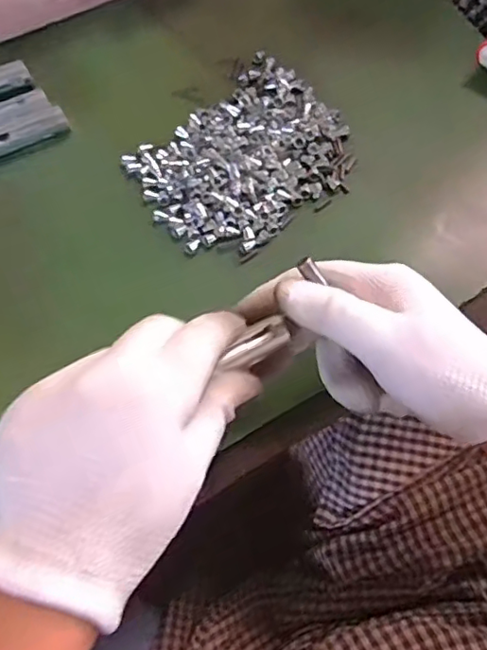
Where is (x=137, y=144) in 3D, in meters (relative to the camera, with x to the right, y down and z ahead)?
(-0.073, -0.128, 0.407)

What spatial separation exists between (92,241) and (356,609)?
0.331 m

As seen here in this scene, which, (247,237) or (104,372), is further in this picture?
(247,237)

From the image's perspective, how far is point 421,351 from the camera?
0.246 m

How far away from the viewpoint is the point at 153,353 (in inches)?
9.49

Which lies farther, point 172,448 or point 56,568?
point 172,448

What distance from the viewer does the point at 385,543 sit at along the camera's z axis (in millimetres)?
419

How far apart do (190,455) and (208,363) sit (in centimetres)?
3.9

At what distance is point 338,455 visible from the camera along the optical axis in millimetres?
451

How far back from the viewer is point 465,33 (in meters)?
0.415

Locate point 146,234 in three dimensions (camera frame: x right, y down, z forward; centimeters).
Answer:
(-6.4, -6.1, 38.8)

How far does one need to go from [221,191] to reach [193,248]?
4.3cm

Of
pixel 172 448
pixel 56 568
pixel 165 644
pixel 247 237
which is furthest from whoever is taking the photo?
pixel 165 644

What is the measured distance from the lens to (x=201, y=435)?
25.0 cm

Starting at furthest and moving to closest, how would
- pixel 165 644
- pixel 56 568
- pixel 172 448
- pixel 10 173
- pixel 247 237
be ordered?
pixel 165 644, pixel 10 173, pixel 247 237, pixel 172 448, pixel 56 568

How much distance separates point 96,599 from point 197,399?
79mm

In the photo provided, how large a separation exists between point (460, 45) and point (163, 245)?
0.918ft

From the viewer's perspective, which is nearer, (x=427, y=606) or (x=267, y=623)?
(x=427, y=606)

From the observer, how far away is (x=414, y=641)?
1.167 ft

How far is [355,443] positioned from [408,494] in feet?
0.177

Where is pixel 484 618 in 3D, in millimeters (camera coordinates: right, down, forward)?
(159, 193, 367)

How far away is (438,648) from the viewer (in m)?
0.352

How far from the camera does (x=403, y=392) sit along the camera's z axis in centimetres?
25.8
